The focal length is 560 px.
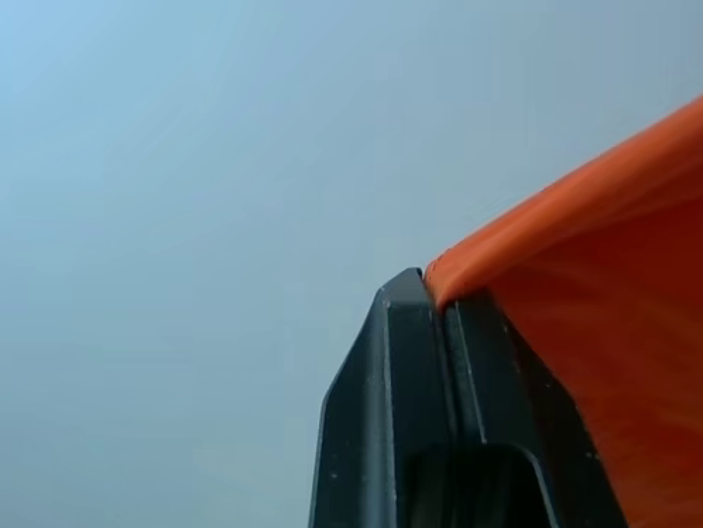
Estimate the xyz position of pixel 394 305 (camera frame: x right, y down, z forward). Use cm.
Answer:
(0.6, 0.6, 7.8)

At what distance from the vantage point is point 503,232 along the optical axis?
0.080 m

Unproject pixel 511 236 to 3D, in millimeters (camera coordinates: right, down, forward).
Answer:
(23, -4, 80)

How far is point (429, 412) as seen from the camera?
0.064 meters

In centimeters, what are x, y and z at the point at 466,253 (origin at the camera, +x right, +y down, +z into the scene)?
(1.7, -0.2, 8.2)

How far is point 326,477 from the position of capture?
0.063 meters

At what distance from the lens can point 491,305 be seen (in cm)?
7.8

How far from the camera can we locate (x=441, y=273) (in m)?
0.083

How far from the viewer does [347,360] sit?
7.5 centimetres

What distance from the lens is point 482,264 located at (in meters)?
0.081

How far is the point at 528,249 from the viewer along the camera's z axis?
0.079 meters

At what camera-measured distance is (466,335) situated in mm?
73
